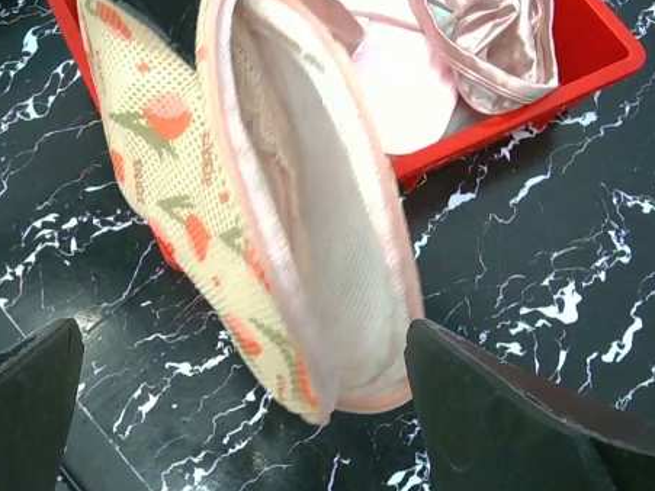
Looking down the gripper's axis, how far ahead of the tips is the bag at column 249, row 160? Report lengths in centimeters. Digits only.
4.9

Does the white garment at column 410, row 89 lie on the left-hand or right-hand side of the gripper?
right

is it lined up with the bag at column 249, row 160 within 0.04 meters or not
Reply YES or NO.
YES

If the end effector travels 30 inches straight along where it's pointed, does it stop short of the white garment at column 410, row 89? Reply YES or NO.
NO

